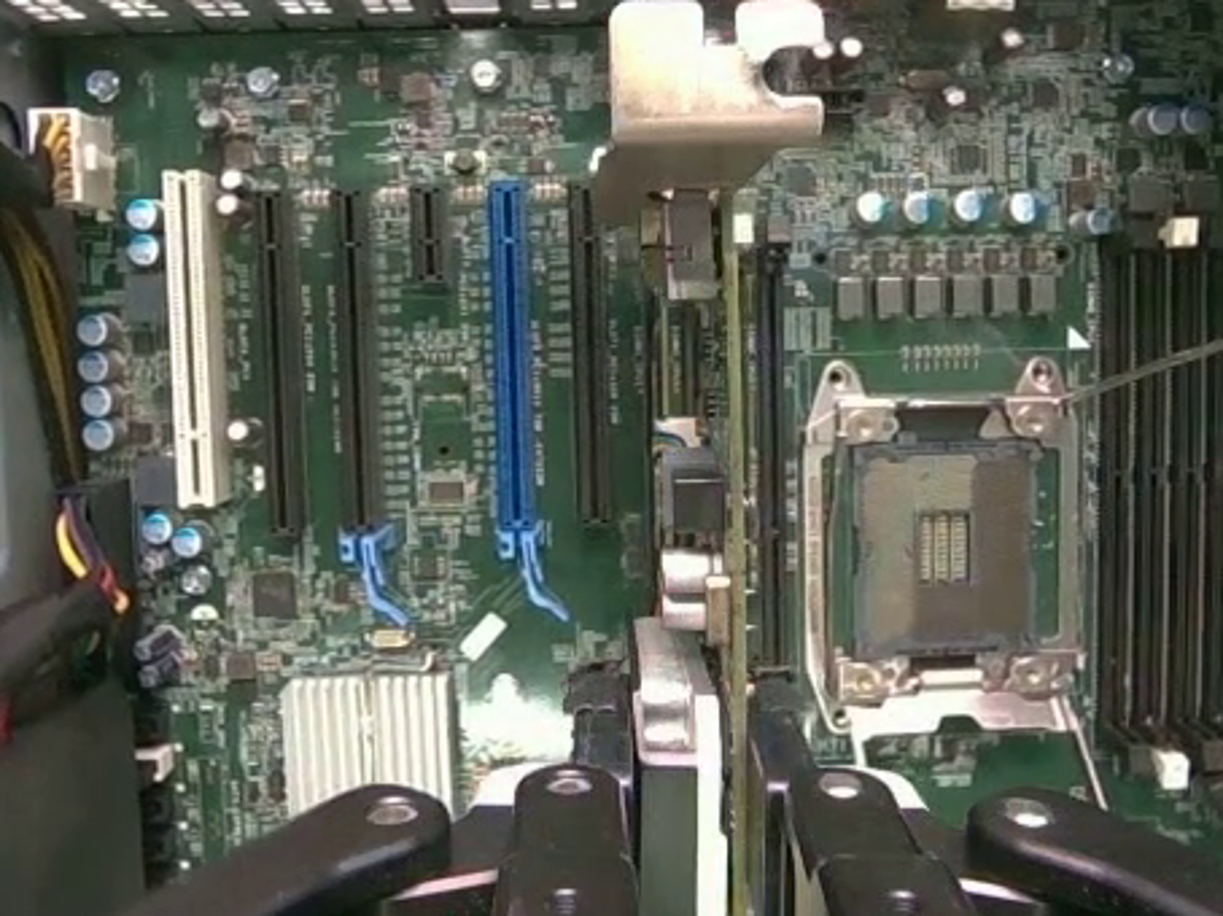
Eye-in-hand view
To reach the horizontal middle of the picture, the CPU socket must slide left.
To place the green motherboard located at 435,451 at the CPU socket, the robot would have to move it horizontally to the right in the image.
